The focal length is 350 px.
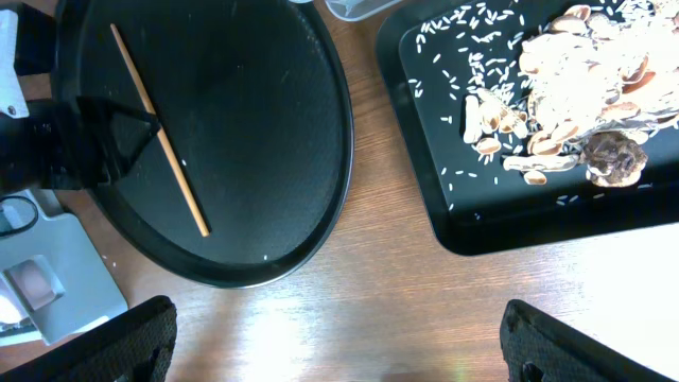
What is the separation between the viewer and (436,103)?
273 mm

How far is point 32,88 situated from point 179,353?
16.21 inches

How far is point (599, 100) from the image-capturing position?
230mm

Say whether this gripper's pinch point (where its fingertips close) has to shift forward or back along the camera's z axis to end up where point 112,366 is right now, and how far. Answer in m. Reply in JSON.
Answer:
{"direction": "back", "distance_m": 0.025}

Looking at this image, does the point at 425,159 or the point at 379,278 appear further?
the point at 379,278

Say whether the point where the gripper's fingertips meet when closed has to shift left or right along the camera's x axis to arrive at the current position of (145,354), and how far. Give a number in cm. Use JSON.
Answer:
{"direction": "left", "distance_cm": 4.5}

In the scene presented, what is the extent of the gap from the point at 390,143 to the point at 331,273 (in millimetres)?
154

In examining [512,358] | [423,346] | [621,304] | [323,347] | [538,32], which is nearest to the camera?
[512,358]

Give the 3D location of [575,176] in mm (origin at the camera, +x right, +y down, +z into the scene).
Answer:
(179, -10, 256)

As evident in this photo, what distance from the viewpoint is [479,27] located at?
0.247 metres

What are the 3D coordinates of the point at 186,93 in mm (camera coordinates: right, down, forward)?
(-154, -99, 351)

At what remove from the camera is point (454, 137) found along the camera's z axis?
27.7cm

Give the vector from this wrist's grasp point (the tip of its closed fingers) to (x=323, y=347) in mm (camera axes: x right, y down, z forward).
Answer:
(-16, 151, 311)

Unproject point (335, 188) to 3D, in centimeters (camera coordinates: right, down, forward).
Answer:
(-0.1, -0.2, 32.7)

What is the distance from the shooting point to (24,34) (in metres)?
0.236

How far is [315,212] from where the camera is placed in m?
0.345

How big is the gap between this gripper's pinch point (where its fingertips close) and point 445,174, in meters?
0.221

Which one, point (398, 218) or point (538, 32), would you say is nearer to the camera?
point (538, 32)

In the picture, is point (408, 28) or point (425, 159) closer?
point (408, 28)

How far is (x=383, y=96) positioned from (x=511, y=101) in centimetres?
9.8

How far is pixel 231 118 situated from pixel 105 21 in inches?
6.78

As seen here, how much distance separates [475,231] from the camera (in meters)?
0.288

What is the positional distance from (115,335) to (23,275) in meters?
0.500

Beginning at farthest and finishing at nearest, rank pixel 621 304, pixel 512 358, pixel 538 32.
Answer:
pixel 621 304 > pixel 538 32 > pixel 512 358

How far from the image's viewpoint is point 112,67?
0.373m

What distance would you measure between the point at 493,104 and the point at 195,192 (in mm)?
315

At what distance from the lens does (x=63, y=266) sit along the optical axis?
0.455 metres
